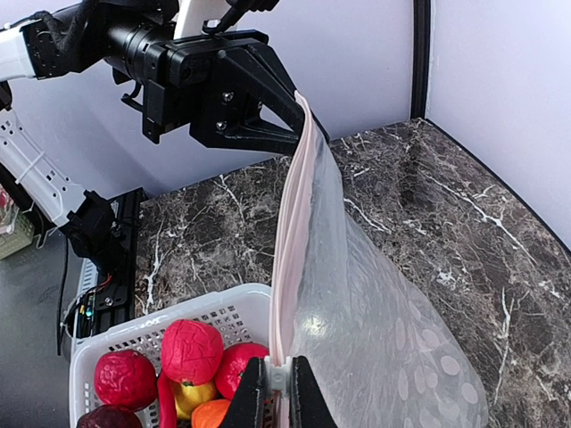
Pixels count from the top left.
(1) does the camera sit more than 20 centimeters from pixel column 236, row 407
Solution: no
(2) Find the distance between pixel column 247, row 113 and the camera. Measure in centimeters. No need to be exact. Just the number.
Solution: 19
(3) From where the camera is, is pixel column 318, row 150 the more distant one compared to pixel column 75, row 211?
Solution: no
